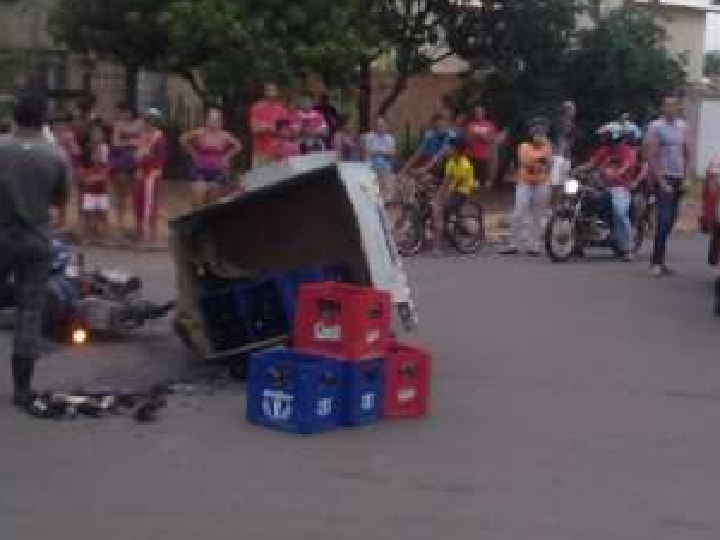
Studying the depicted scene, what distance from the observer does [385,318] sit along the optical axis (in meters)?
8.78

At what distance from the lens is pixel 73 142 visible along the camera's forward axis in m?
16.7

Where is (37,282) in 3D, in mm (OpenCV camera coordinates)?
(-1796, 64, 8743)

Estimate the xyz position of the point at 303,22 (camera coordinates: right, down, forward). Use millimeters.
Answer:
(-879, -3855, 24071)

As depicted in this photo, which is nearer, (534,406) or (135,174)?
(534,406)

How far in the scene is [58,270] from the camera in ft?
35.8

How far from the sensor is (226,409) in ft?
29.5

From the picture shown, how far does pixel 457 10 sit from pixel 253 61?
5.41m

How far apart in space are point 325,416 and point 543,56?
785 inches

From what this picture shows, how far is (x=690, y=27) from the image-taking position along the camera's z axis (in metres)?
47.9

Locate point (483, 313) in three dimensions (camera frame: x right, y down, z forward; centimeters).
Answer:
(103, 36, 1293)

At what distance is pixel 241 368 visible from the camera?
9.91 metres

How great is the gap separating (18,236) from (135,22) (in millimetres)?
15707

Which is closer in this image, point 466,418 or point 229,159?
point 466,418

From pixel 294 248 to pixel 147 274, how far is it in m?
4.82

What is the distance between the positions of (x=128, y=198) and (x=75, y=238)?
4.82 ft

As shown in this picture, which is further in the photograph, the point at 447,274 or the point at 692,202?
the point at 692,202

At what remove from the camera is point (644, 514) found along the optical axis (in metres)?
6.99

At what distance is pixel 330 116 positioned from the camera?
21819 mm

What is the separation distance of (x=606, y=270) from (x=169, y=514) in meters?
10.1

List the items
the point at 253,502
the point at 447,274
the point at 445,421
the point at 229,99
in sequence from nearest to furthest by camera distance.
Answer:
the point at 253,502, the point at 445,421, the point at 447,274, the point at 229,99

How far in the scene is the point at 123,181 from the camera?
17958 millimetres

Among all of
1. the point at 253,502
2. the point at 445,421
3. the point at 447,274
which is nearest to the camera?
the point at 253,502
